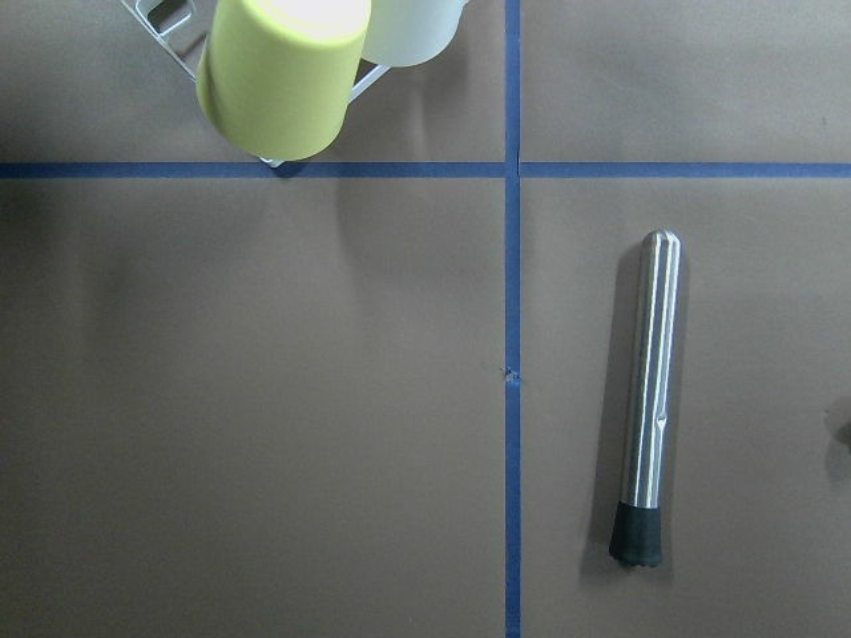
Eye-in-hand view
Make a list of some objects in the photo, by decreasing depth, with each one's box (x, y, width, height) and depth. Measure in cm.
1. silver metal muddler: [609, 230, 72, 336]; 38.1 cm
2. yellow-green cup: [197, 0, 174, 161]; 25.5 cm

